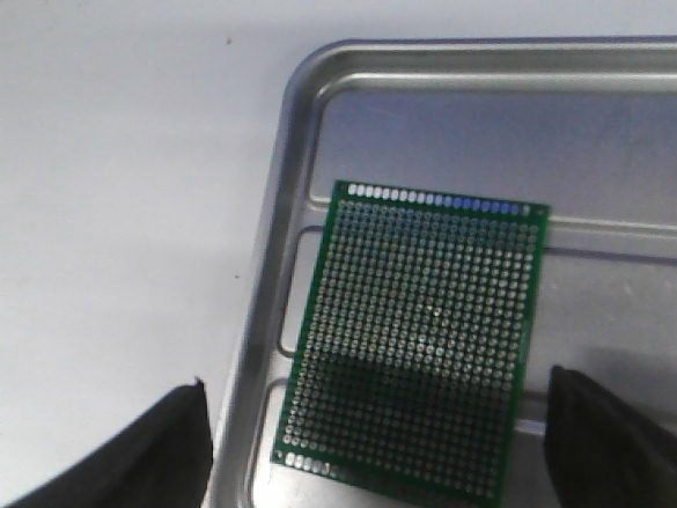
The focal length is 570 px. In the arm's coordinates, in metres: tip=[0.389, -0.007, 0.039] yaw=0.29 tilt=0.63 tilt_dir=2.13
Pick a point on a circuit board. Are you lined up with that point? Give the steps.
Circuit board: pixel (417, 348)
Where the gripper would land if lowered vertically: (405, 418)
Error right in the picture ≈ 0.004 m
Error up in the picture ≈ 0.018 m
Picture right, in the arm's axes = (cos(yaw), sin(yaw)) = (cos(0.29), sin(0.29)) = (0.958, 0.286)
Picture up, in the arm's axes = (-sin(yaw), cos(yaw)) = (-0.286, 0.958)
Move = error right · picture right + error up · picture up = 0.004 · (0.958, 0.286) + 0.018 · (-0.286, 0.958) = (-0.001, 0.018) m
Target = tip + move = (0.389, -0.007) + (-0.001, 0.018) = (0.388, 0.011) m
Length of the move = √((-0.001)² + 0.018²) = 0.018 m
Lined up (within 0.02 m)? 0.018 < 0.02, so yes
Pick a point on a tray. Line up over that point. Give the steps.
Tray: pixel (260, 348)
Where the gripper would land if lowered vertically: (405, 418)
Error right in the picture ≈ -0.041 m
Error up in the picture ≈ 0.020 m
Picture right, in the arm's axes = (cos(yaw), sin(yaw)) = (cos(0.29), sin(0.29)) = (0.958, 0.286)
Picture up, in the arm's axes = (-sin(yaw), cos(yaw)) = (-0.286, 0.958)
Move = error right · picture right + error up · picture up = -0.041 · (0.958, 0.286) + 0.020 · (-0.286, 0.958) = (-0.045, 0.007) m
Target = tip + move = (0.389, -0.007) + (-0.045, 0.007) = (0.344, 0.000) m
Length of the move = √((-0.045)² + 0.007²) = 0.046 m
Lined up to begin with (within 0.02 m)? 0.046 ≥ 0.02, so no
